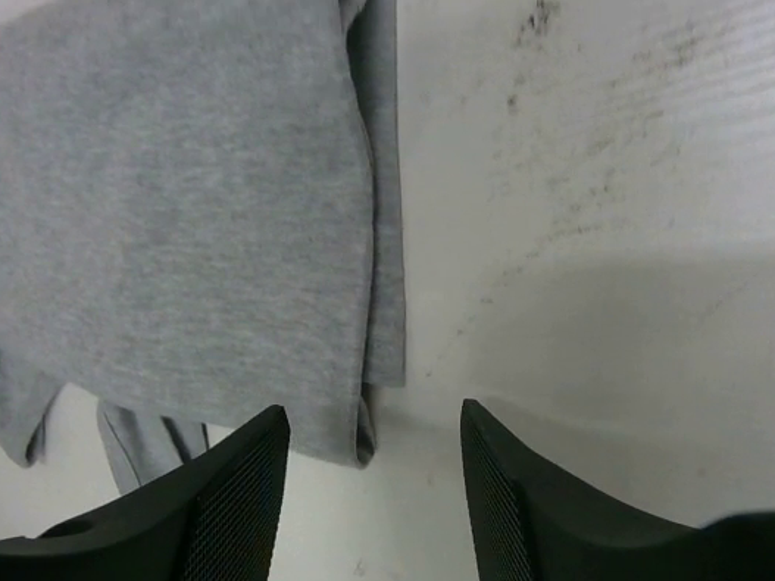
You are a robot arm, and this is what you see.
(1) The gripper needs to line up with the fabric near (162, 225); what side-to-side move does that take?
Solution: Around 8.3 cm to the left.
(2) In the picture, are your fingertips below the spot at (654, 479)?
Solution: No.
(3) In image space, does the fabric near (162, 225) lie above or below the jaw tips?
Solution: The fabric near (162, 225) appears above the jaw tips in the shot.
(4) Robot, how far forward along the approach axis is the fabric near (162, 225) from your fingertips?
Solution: Looks like 9.7 cm.
